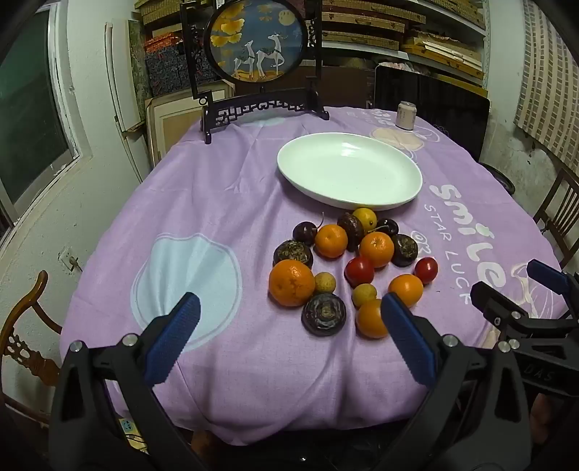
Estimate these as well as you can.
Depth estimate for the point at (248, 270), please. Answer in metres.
0.241 m

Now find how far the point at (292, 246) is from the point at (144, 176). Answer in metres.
1.572 m

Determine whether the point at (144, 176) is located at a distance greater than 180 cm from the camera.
No

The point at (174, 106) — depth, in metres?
1.136 m

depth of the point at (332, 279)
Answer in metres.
0.215 m

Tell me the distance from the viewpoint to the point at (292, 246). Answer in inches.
9.3 in

